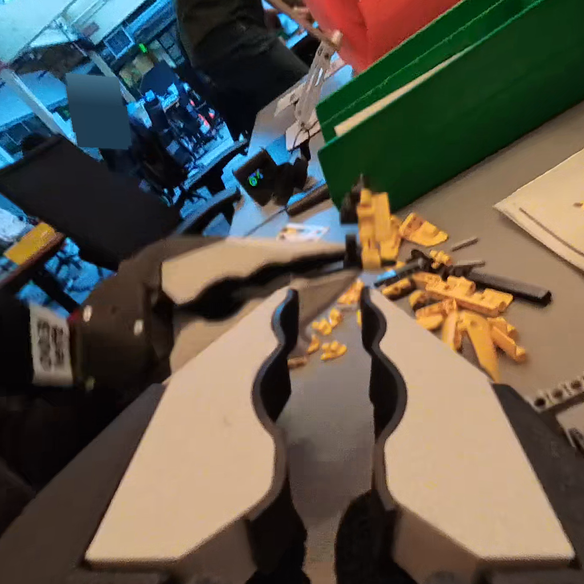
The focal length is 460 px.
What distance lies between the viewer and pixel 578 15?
39.6 cm

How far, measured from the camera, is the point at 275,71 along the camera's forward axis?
157.6cm

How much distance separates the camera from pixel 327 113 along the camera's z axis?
64.5 cm

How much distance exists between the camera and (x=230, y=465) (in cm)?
7.5

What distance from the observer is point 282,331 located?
11.4cm

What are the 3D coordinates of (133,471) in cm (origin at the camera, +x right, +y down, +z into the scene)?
(-2.5, 3.0, 7.6)

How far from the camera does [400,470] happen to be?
71mm

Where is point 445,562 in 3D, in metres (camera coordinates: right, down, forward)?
(0.022, 0.039, 0.059)

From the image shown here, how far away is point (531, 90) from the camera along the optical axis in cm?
43.1

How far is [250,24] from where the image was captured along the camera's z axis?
58.06 inches

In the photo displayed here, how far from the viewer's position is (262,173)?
886mm

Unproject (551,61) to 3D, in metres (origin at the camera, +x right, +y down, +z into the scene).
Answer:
(0.236, -0.203, 0.416)
